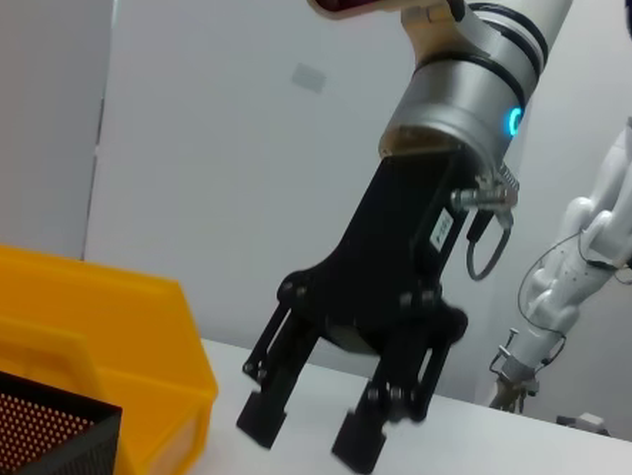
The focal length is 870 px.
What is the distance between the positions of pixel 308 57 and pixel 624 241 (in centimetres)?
123.8

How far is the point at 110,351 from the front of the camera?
0.517 m

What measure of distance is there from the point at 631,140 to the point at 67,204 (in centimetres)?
149.4

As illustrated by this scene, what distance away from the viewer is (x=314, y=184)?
82.3cm

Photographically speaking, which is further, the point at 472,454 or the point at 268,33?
the point at 268,33

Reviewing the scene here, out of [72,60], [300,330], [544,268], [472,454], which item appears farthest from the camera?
[544,268]

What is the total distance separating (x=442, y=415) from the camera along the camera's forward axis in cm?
73.3

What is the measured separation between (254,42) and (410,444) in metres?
0.391

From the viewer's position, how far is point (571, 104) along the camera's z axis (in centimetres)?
244.9

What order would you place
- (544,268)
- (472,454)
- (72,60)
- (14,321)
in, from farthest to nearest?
(544,268) > (72,60) > (472,454) > (14,321)

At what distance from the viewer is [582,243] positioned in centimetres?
190.1

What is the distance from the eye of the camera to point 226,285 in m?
0.851

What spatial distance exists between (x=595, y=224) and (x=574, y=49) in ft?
2.408

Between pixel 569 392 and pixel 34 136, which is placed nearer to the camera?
pixel 34 136

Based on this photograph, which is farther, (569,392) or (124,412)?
(569,392)

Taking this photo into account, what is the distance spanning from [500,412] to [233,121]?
0.357m

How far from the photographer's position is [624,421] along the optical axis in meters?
2.524

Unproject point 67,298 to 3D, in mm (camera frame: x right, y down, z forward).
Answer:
(-149, 37, 517)

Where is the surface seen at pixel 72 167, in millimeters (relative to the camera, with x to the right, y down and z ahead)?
(-230, -66, 807)

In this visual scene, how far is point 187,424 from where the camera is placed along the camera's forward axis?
1.556ft

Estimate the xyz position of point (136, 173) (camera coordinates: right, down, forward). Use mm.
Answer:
(-177, -63, 846)

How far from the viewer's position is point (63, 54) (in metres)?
0.748

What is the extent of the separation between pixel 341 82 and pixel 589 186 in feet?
5.982
